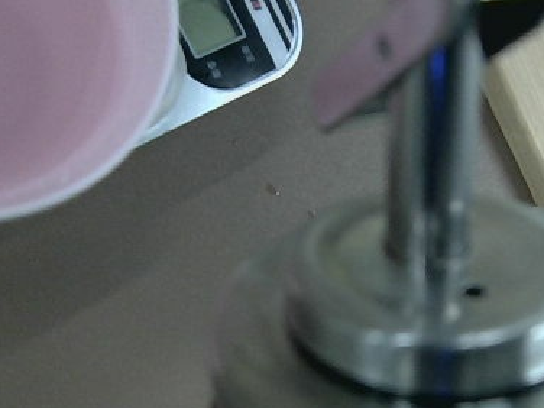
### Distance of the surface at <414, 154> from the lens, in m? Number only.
0.128

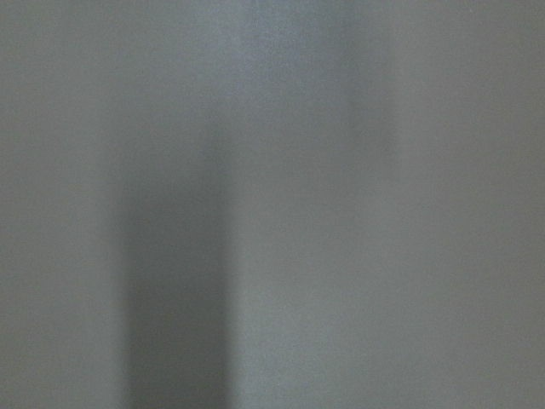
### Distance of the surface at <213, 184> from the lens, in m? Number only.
0.351

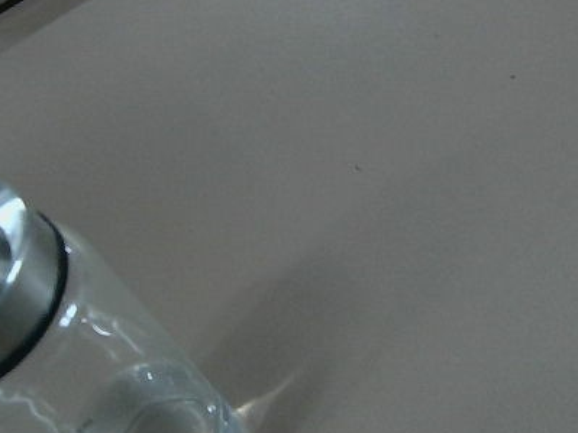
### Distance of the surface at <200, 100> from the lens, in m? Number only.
0.402

